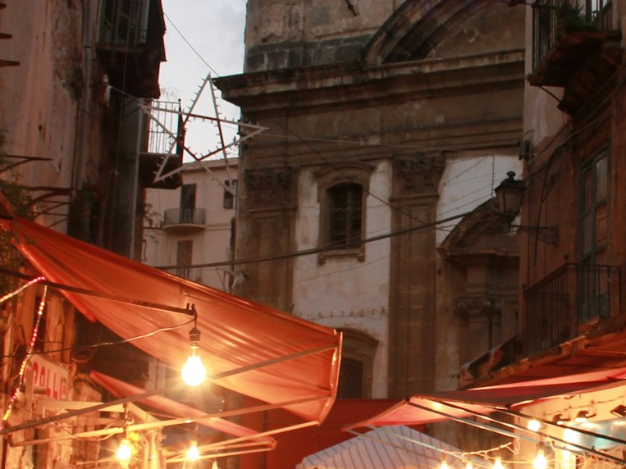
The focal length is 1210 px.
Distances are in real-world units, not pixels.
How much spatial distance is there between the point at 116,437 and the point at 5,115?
7.51 m

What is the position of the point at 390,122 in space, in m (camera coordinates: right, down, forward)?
(1.85, -2.67, 28.98)

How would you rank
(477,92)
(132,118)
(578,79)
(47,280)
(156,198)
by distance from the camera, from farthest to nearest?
(156,198)
(477,92)
(132,118)
(578,79)
(47,280)

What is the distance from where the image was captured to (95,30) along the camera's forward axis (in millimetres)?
17870

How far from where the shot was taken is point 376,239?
25.5 metres

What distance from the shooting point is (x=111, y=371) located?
66.5ft

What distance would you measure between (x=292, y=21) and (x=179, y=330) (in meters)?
21.4

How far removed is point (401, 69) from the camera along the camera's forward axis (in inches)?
1117

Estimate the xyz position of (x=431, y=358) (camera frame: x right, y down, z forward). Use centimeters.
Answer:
(267, 280, 2713)

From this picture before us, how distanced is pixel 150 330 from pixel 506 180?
9.56 m

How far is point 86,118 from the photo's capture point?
17.4m

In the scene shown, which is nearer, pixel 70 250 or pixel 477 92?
pixel 70 250

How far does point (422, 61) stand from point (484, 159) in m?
2.71

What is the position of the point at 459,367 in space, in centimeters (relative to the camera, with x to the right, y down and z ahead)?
(328, 299, 2694)

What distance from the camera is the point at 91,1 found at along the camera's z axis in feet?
57.4

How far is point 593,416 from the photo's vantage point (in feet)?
49.5

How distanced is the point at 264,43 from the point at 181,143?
30.3ft

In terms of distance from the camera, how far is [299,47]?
30.5 metres

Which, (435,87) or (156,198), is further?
(156,198)

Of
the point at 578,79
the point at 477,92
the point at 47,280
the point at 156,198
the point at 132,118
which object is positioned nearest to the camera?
the point at 47,280

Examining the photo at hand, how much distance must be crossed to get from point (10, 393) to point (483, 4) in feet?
65.5

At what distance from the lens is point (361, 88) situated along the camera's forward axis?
95.2ft

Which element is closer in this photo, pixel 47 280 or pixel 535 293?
pixel 47 280
